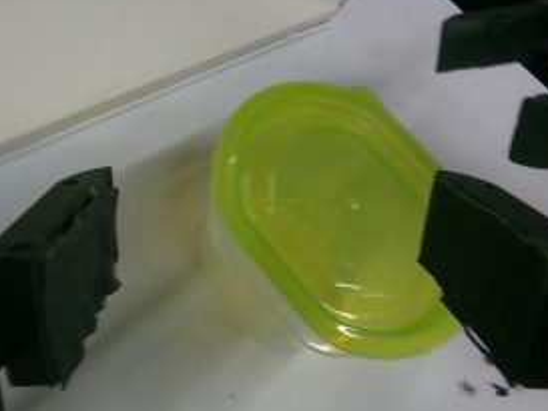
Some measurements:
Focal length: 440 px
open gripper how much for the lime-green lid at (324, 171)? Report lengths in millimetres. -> 101 mm
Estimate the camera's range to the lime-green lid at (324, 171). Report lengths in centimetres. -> 15.9 cm
